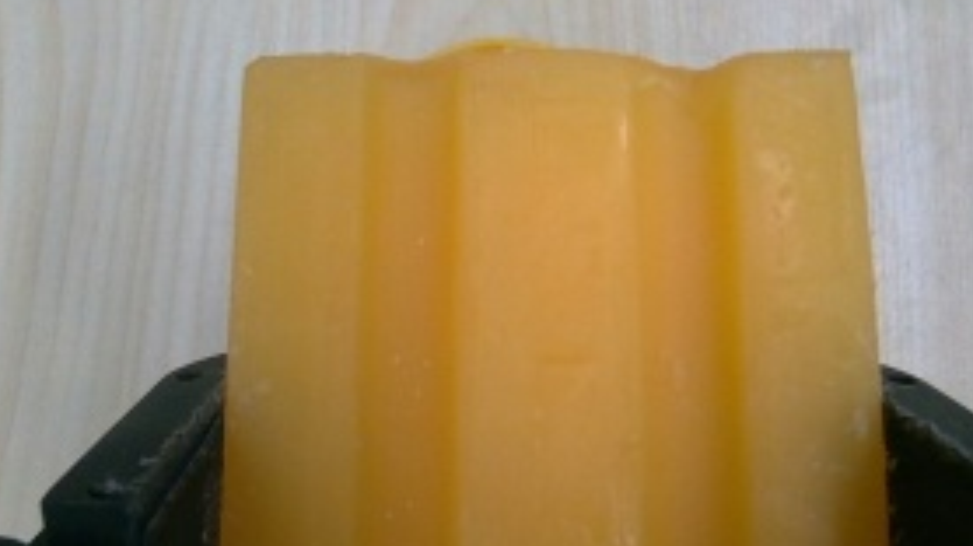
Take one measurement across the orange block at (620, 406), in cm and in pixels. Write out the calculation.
Physical size ≈ 6.6 cm
Edges: (225, 406), (880, 406)
Size in the image = 880 - 225 = 655 px
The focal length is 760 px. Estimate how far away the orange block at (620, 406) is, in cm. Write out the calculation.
Depth = focal length × physical size / size in the image = 760 × 6.6 / 655 = 7.7 cm
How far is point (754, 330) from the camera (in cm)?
7.5
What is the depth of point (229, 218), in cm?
17.7
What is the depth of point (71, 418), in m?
0.172
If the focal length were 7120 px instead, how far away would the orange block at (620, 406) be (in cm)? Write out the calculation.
Depth = focal length × physical size / size in the image = 7120 × 6.6 / 655 = 71.7 cm
